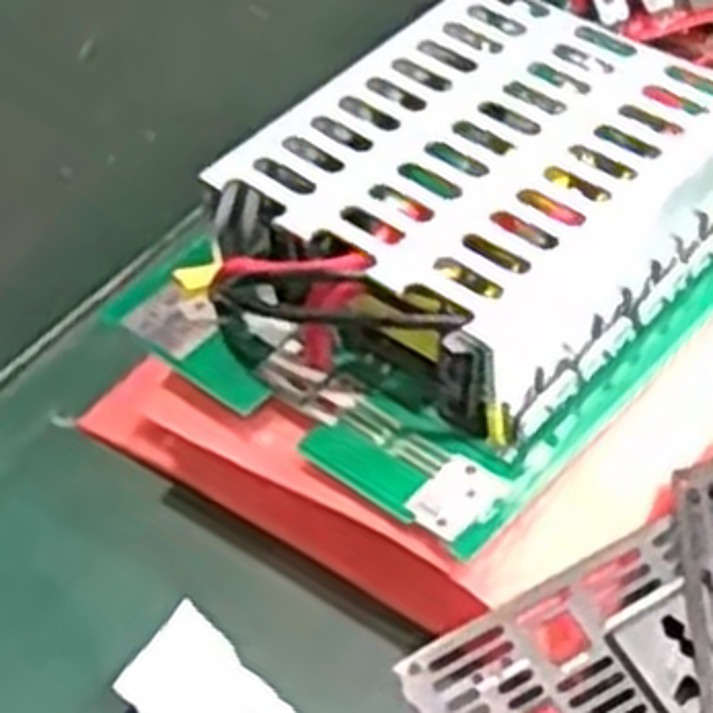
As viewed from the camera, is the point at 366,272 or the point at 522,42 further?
the point at 522,42

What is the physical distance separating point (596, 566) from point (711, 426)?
75mm

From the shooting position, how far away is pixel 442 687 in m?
0.471

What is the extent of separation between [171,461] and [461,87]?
0.610 ft

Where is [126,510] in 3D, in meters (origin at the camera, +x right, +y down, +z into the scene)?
(-0.089, 0.060, 0.580)

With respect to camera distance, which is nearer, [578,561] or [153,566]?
[578,561]

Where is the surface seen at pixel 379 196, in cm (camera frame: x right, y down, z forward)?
(0.8, -5.8, 53.0)

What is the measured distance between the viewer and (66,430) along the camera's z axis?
61.2cm

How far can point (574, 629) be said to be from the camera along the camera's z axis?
1.575ft

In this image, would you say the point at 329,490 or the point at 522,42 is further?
the point at 522,42

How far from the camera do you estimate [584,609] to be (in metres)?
0.483

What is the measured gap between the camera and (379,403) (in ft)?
1.711

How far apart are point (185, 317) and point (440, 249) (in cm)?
11.6

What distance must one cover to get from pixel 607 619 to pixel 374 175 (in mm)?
179

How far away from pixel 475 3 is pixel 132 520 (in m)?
0.249

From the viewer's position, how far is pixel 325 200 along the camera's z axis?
0.524 metres

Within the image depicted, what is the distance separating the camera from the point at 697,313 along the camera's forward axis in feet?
1.785

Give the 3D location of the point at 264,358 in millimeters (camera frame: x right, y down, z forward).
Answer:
(-34, 1, 549)

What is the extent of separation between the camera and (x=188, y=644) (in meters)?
0.510

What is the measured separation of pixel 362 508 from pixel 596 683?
3.98 inches

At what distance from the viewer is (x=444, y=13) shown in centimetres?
58.7
